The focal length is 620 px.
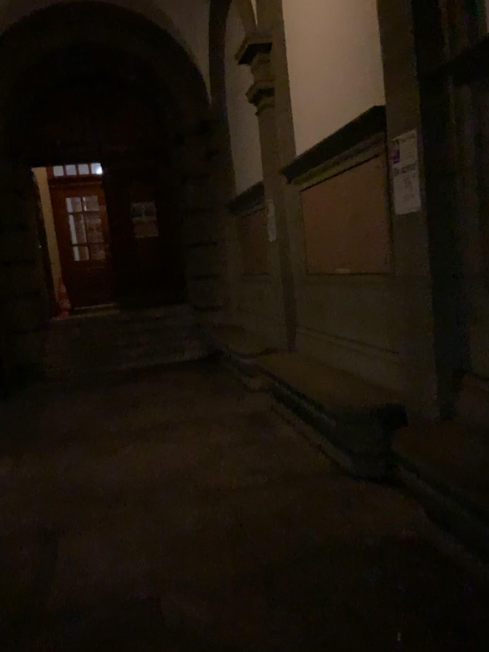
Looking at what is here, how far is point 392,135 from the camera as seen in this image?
3413 millimetres

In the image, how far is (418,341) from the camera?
144 inches

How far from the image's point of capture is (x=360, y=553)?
2928 mm

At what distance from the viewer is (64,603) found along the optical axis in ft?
9.15

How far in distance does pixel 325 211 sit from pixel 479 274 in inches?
79.4

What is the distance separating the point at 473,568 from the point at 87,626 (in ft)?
5.41

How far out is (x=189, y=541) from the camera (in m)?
3.24

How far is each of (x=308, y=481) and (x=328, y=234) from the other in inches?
78.0

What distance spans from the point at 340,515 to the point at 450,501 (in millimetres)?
876

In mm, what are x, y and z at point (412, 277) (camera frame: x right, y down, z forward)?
(984, -282, 3627)

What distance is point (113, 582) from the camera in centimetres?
291

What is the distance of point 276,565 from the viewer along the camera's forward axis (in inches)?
115

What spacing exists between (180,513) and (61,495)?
1.02m

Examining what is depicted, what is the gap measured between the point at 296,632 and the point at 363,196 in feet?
9.73

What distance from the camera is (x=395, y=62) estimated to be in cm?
328

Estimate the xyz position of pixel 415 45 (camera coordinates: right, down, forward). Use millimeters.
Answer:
(867, -1421, 3147)

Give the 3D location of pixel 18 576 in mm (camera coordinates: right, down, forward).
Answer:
(-1133, 1255, 3103)

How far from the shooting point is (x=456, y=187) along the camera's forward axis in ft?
10.2
